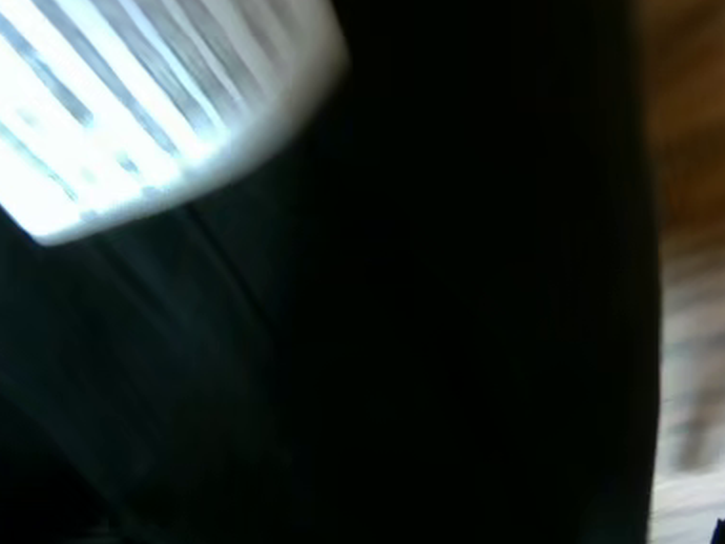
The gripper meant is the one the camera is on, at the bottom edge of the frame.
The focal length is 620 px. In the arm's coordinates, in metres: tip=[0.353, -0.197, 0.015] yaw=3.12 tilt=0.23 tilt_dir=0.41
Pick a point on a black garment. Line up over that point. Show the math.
Black garment: at (313, 376)
Going straight down, the gripper lands at: (428, 475)
Error right in the image ≈ -0.019 m
Error up in the image ≈ 0.019 m
Image right, in the arm's axes = (cos(yaw), sin(yaw)) = (cos(3.12), sin(3.12)) = (-1.000, 0.022)
Image up, in the arm's axes = (-sin(yaw), cos(yaw)) = (-0.022, -1.000)
Move = error right × image right + error up × image up = -0.019 × (-1.000, 0.022) + 0.019 × (-0.022, -1.000) = (0.019, -0.019) m
Target = tip + move = (0.353, -0.197) + (0.019, -0.019) = (0.372, -0.216) m
Distance to move = √(0.019² + (-0.019)²) = 0.027 m
Lined up to begin with (within 0.02 m)? 0.027 ≥ 0.02, so no
